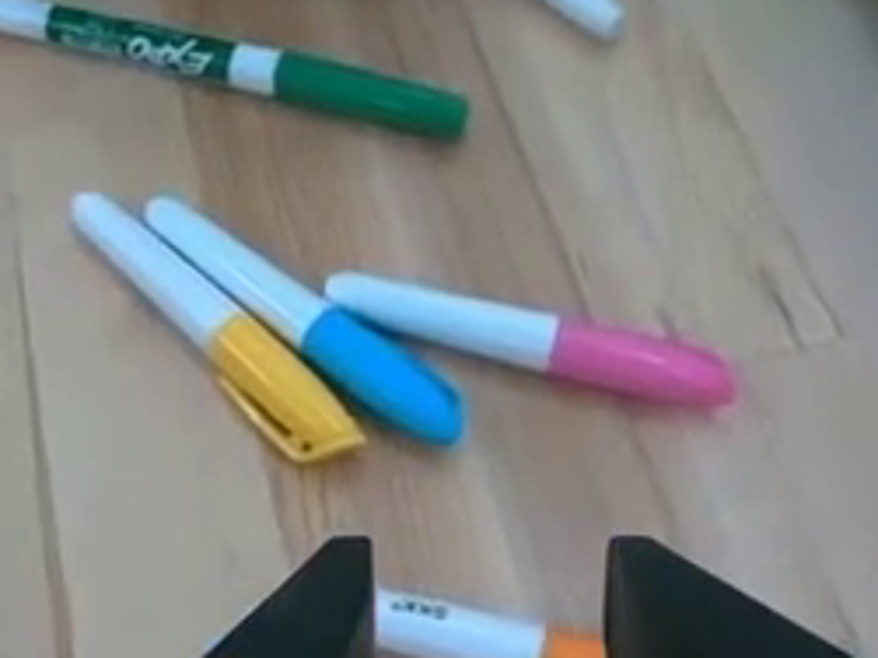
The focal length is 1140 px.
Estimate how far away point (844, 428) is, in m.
0.24
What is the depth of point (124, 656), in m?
0.22
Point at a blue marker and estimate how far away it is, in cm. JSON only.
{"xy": [365, 362], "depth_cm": 23.5}
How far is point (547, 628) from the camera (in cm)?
21.2
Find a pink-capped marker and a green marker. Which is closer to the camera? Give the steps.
Pink-capped marker: at (652, 369), depth ≈ 23.6 cm
Green marker: at (295, 78), depth ≈ 27.1 cm
Compare the depths: 23.6 < 27.1
Answer: pink-capped marker
